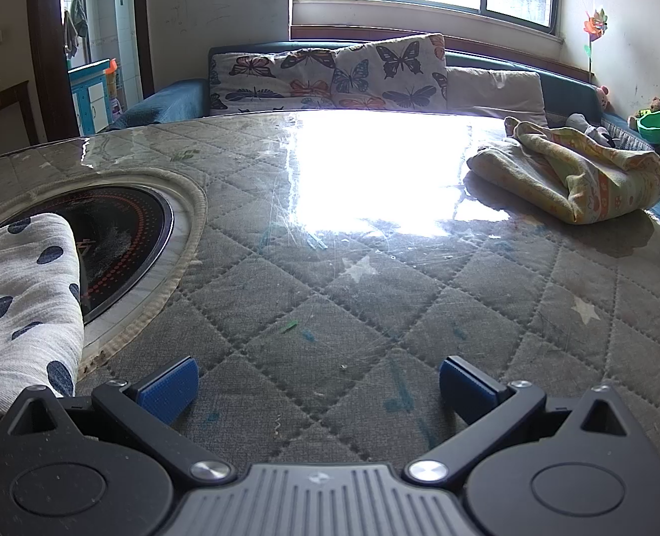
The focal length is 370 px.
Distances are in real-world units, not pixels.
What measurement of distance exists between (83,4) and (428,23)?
11.621ft

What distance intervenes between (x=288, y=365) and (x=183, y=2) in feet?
7.426

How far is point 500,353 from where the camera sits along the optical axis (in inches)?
7.04

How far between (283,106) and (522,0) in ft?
7.362

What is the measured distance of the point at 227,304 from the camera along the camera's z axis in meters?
0.204

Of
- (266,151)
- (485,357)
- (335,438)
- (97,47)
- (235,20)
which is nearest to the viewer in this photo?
(335,438)

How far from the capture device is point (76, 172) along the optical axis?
0.379m

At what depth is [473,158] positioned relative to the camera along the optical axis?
0.360m

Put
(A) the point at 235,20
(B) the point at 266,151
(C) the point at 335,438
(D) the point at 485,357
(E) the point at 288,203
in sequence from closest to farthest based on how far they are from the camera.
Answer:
(C) the point at 335,438
(D) the point at 485,357
(E) the point at 288,203
(B) the point at 266,151
(A) the point at 235,20

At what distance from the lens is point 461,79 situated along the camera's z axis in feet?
5.602

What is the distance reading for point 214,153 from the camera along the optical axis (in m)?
0.398

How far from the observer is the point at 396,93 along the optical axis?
172.0 centimetres

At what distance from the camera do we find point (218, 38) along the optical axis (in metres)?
1.766

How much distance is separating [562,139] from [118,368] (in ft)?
1.712

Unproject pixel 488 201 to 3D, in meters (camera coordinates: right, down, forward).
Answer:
(0.147, -0.062, 0.320)

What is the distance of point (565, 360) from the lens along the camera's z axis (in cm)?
17.3

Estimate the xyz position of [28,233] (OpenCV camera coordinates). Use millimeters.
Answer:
(-238, -29, 222)

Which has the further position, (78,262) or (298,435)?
(78,262)

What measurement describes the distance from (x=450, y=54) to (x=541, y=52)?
4.011 ft

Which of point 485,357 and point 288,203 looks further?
point 288,203

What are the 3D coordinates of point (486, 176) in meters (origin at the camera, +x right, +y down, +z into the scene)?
(0.163, -0.095, 0.354)

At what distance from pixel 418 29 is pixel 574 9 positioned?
1291 millimetres

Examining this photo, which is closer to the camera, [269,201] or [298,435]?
[298,435]
